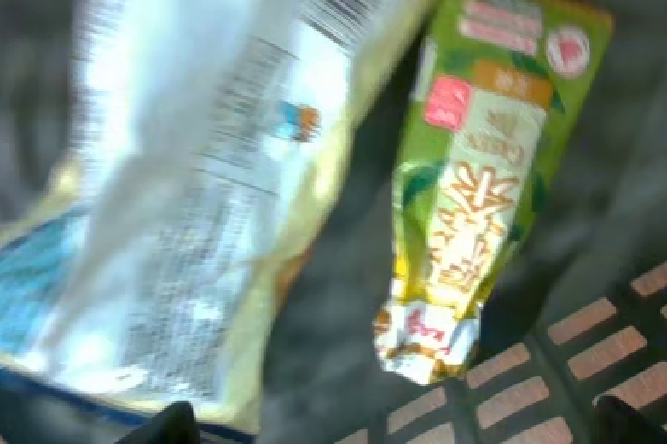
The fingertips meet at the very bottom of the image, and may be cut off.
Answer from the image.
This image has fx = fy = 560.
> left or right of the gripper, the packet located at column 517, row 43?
right
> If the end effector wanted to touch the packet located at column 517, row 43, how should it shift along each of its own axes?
3.8 cm to the right; 4.9 cm up; 11.3 cm forward
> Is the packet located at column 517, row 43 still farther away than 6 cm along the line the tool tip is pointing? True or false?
true
